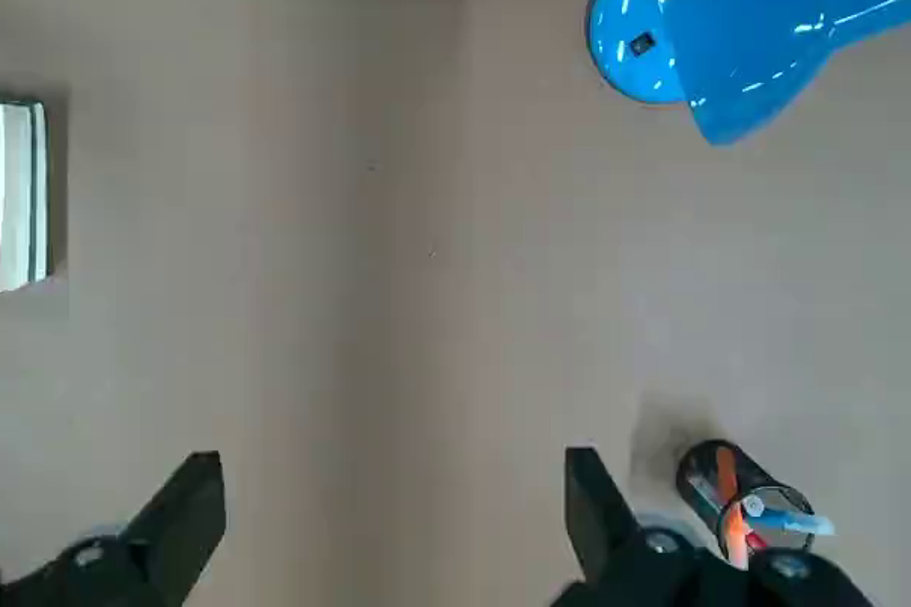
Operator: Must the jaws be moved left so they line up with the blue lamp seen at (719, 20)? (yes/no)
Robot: no
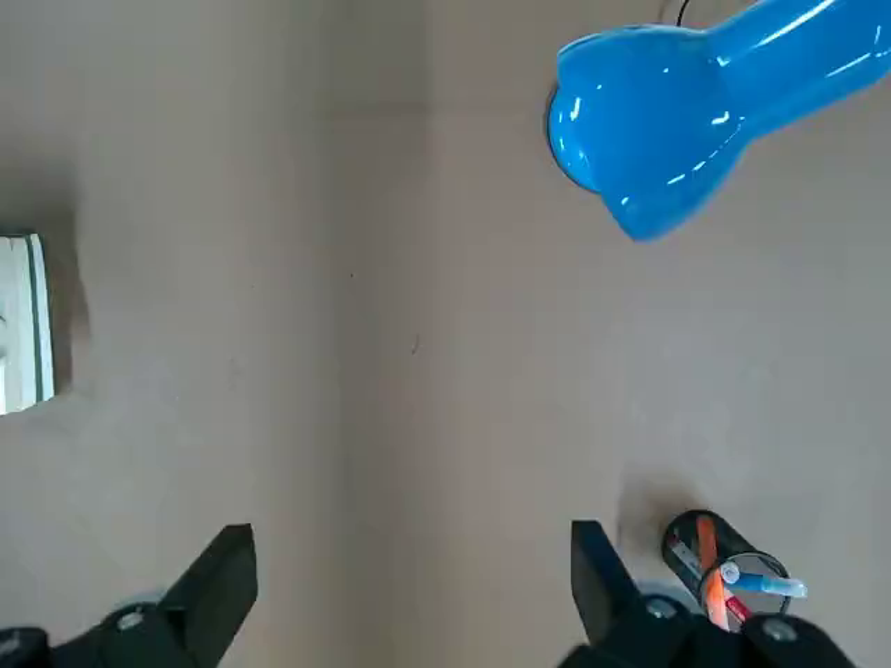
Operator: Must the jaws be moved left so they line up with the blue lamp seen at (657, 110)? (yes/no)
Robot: no
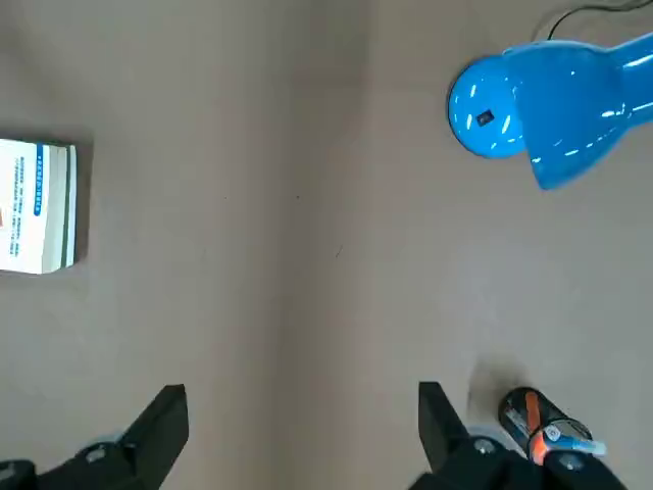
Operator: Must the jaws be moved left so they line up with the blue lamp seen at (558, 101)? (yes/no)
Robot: no
